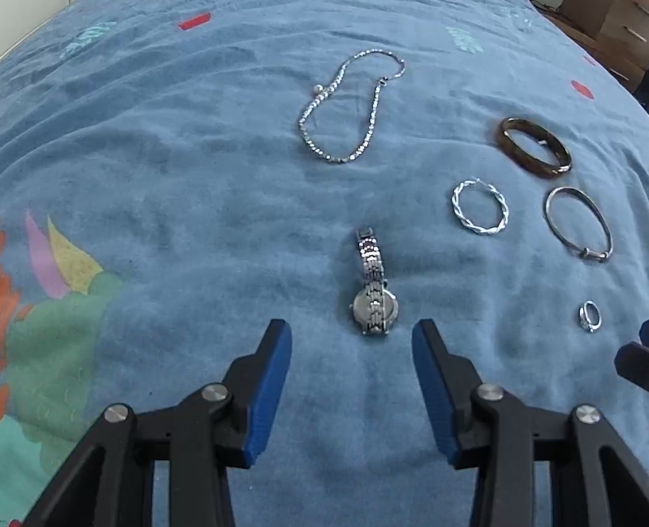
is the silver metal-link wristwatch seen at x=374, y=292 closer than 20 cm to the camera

Yes

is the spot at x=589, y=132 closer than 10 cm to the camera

No

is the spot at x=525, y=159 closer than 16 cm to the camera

No

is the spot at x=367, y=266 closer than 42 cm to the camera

Yes

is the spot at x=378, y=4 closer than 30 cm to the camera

No

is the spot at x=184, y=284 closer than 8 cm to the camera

No

